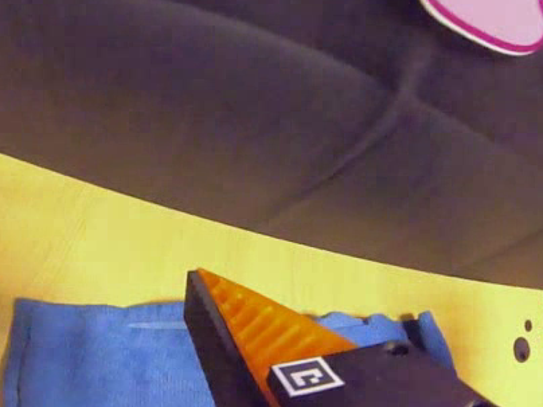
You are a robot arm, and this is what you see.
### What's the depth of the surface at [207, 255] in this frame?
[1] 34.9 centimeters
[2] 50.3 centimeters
2

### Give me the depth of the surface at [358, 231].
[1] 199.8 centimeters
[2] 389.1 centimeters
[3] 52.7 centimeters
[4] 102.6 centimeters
3

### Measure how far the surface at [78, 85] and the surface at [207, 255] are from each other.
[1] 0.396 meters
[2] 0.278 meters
2

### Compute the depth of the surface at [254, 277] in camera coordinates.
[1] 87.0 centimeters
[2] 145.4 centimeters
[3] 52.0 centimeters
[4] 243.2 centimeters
3

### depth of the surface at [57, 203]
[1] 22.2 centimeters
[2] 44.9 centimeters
2

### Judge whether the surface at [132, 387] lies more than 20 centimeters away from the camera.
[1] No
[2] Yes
2

